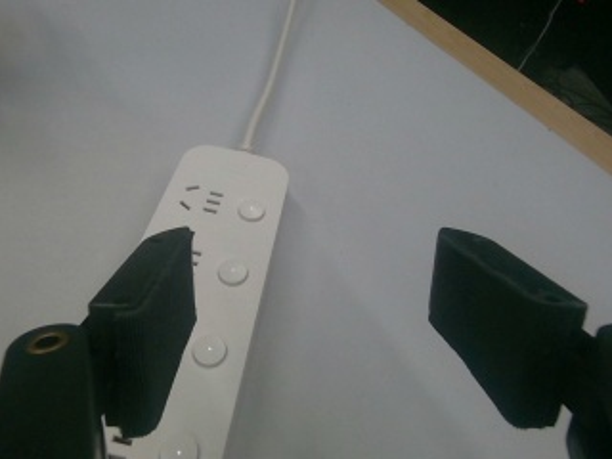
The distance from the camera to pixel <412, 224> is 0.300 m.
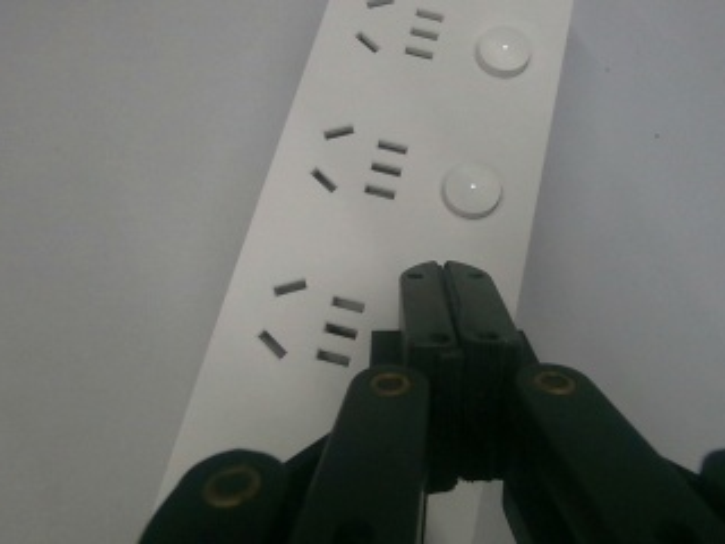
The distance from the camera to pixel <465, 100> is 0.130 m.
